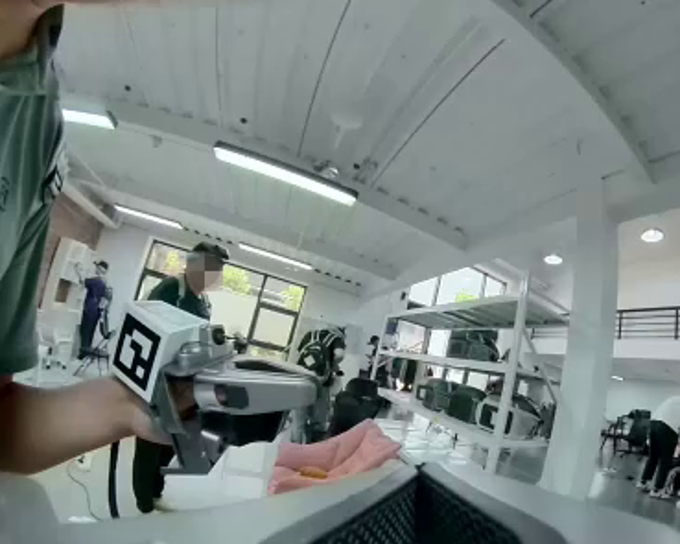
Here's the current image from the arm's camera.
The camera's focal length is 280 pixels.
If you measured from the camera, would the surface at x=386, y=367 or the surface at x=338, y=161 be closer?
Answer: surface at x=338, y=161
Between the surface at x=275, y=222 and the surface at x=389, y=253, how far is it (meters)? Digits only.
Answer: 1.8
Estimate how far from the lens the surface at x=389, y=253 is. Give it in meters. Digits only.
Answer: 4.4
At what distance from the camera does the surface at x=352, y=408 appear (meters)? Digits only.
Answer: 2.4
